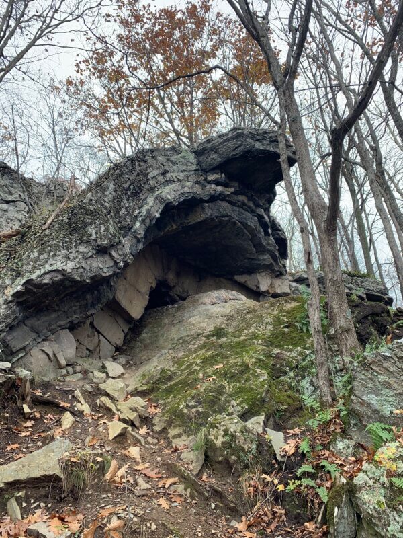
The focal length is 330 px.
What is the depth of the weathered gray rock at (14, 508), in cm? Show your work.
Edges: (11, 497), (17, 520)
True span ≈ 23.9 cm
Apparent span = √((17 - 11)² + (520 - 497)²) = 24 px
Distance = focal length × true span / apparent span = 330 × 23.9 / 24 = 328.6 cm
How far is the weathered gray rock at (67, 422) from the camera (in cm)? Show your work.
Edges: (66, 411), (66, 430)
True span ≈ 28.7 cm
Apparent span = 430 - 411 = 19 px
Distance = focal length × true span / apparent span = 330 × 28.7 / 19 = 498.5 cm
